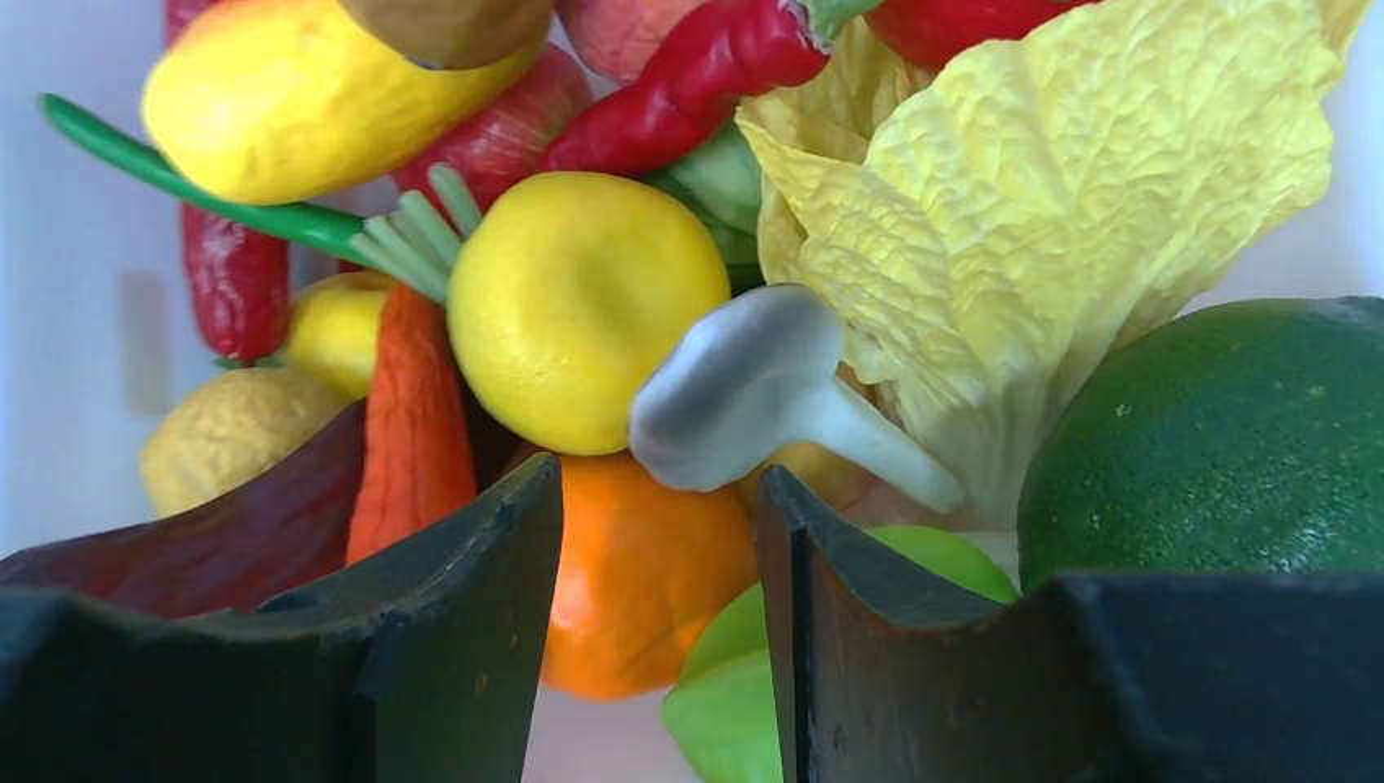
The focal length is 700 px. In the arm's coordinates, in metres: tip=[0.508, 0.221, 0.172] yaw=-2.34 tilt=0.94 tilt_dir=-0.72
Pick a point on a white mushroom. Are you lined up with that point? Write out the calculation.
White mushroom: pixel (743, 392)
Where the gripper would land if it went straight down: (660, 470)
Gap right in the picture: about 0.019 m
Gap up in the picture: about 0.017 m
Picture right, in the arm's axes = (cos(yaw), sin(yaw)) = (cos(-2.34), sin(-2.34)) = (-0.696, -0.718)
Picture up, in the arm's axes = (-sin(yaw), cos(yaw)) = (0.718, -0.696)
Move = gap right * picture right + gap up * picture up = 0.019 * (-0.696, -0.718) + 0.017 * (0.718, -0.696) = (-0.001, -0.025) m
Target = tip + move = (0.508, 0.221) + (-0.001, -0.025) = (0.507, 0.196) m
Distance to move = sqrt((-0.001)^2 + (-0.025)^2) = 0.025 m
Lined up (within 0.02 m)? 0.025 >= 0.02, so no
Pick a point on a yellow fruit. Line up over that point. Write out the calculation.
Yellow fruit: pixel (563, 302)
Where the gripper would land if it went straight down: (660, 470)
Gap right in the picture: about -0.022 m
Gap up in the picture: about 0.039 m
Picture right, in the arm's axes = (cos(yaw), sin(yaw)) = (cos(-2.34), sin(-2.34)) = (-0.696, -0.718)
Picture up, in the arm's axes = (-sin(yaw), cos(yaw)) = (0.718, -0.696)
Move = gap right * picture right + gap up * picture up = -0.022 * (-0.696, -0.718) + 0.039 * (0.718, -0.696) = (0.043, -0.011) m
Target = tip + move = (0.508, 0.221) + (0.043, -0.011) = (0.551, 0.210) m
Distance to move = sqrt(0.043^2 + (-0.011)^2) = 0.044 m
Lined up before moving (within 0.02 m)? 0.044 >= 0.02, so no
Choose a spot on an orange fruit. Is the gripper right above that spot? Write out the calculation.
Orange fruit: pixel (645, 570)
Where the gripper would land if it went straight down: (660, 470)
Gap right in the picture: about -0.008 m
Gap up in the picture: about -0.027 m
Picture right, in the arm's axes = (cos(yaw), sin(yaw)) = (cos(-2.34), sin(-2.34)) = (-0.696, -0.718)
Picture up, in the arm's axes = (-sin(yaw), cos(yaw)) = (0.718, -0.696)
Move = gap right * picture right + gap up * picture up = -0.008 * (-0.696, -0.718) + (-0.027) * (0.718, -0.696) = (-0.014, 0.025) m
Target = tip + move = (0.508, 0.221) + (-0.014, 0.025) = (0.494, 0.246) m
Distance to move = sqrt((-0.014)^2 + 0.025^2) = 0.029 m
Lined up (within 0.02 m)? 0.029 >= 0.02, so no
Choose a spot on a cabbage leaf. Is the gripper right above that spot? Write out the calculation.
Cabbage leaf: pixel (1060, 196)
Where the gripper would land if it went straight down: (660, 470)
Gap right in the picture: about 0.074 m
Gap up in the picture: about 0.049 m
Picture right, in the arm's axes = (cos(yaw), sin(yaw)) = (cos(-2.34), sin(-2.34)) = (-0.696, -0.718)
Picture up, in the arm's axes = (-sin(yaw), cos(yaw)) = (0.718, -0.696)
Move = gap right * picture right + gap up * picture up = 0.074 * (-0.696, -0.718) + 0.049 * (0.718, -0.696) = (-0.016, -0.087) m
Target = tip + move = (0.508, 0.221) + (-0.016, -0.087) = (0.492, 0.134) m
Distance to move = sqrt((-0.016)^2 + (-0.087)^2) = 0.088 m
Lined up (within 0.02 m)? 0.088 >= 0.02, so no
